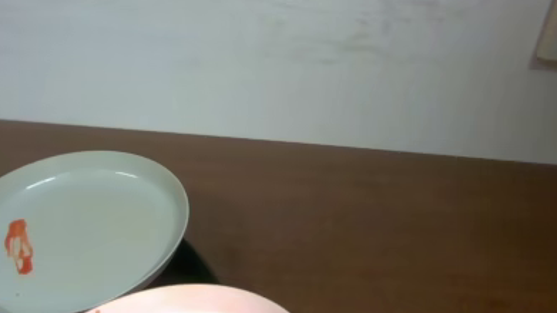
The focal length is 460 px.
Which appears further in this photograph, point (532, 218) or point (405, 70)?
point (405, 70)

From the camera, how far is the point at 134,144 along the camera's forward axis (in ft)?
1.914

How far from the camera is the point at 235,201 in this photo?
0.477m

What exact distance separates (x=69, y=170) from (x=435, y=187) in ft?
1.315

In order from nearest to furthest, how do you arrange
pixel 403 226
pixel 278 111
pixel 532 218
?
pixel 403 226, pixel 532 218, pixel 278 111

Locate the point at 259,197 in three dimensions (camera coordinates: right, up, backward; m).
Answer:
(-0.020, -0.044, -0.491)

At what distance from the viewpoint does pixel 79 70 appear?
0.594 m

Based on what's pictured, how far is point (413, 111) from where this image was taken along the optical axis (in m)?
0.623

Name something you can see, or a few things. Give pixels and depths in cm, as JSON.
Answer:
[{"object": "back plate", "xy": [79, 231], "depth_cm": 37.5}]

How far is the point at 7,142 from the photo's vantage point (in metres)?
0.552

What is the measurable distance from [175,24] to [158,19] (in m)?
0.021

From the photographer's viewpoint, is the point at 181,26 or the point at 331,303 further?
the point at 181,26

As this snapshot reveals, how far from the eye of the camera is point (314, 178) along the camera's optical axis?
54.2 centimetres

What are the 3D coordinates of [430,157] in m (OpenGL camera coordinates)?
(0.204, -0.002, -0.629)

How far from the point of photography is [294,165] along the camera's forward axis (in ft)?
1.867

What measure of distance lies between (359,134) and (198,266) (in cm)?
35.9

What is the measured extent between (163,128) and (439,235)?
1.247 feet

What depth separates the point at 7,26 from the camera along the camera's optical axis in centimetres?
56.9
